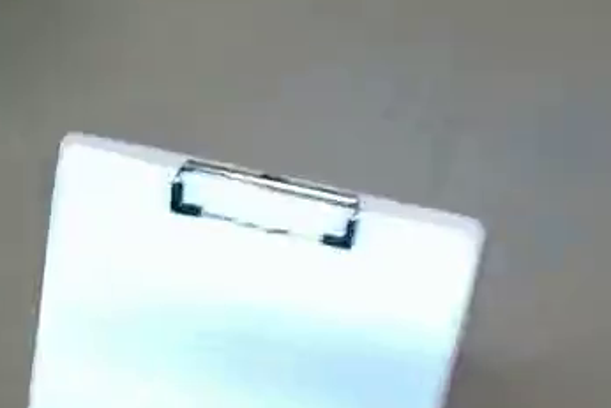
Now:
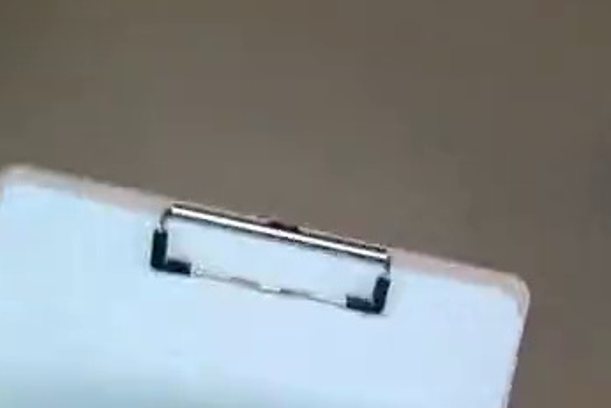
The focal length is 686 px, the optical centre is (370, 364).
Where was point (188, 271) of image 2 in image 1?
[199, 213]
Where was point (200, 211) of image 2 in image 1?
[207, 165]
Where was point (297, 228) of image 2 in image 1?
[282, 178]
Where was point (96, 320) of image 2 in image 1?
[132, 251]
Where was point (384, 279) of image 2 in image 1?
[352, 220]
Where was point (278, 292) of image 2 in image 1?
[270, 231]
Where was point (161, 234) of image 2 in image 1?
[178, 184]
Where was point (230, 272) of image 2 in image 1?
[231, 215]
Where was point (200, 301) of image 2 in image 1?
[211, 239]
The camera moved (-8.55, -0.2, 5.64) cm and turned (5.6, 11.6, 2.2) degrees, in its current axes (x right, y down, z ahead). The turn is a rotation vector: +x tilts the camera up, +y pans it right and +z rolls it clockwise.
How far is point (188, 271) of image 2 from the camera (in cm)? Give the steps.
Same point in image 1: (199, 213)
Lens distortion: small
Without the rotation = (199, 213) rotated by (-5.6, -11.6, -2.2) degrees = (41, 283)
Shift in x = 41 − 188 = -147 px
Pixels from centre = 41 − 370 = -329 px
Depth = (focal length × move right − pixels from centre × move ahead) / shift = (686 × (-8.55) − (-329) × 5.64) / (-147) = (-5865.3 − (-1855.56)) / (-147) = -4009.74 / (-147) = 27.3 cm
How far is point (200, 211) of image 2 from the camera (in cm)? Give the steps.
Same point in image 1: (207, 165)
Lens distortion: small
Without the rotation = (207, 165) rotated by (-5.6, -11.6, -2.2) degrees = (50, 234)
Shift in x = 50 − 200 = -150 px
Pixels from centre = 50 − 370 = -320 px
Depth = (focal length × move right − pixels from centre × move ahead) / shift = (686 × (-8.55) − (-320) × 5.64) / (-150) = (-5865.3 − (-1804.8)) / (-150) = -4060.5 / (-150) = 27.1 cm
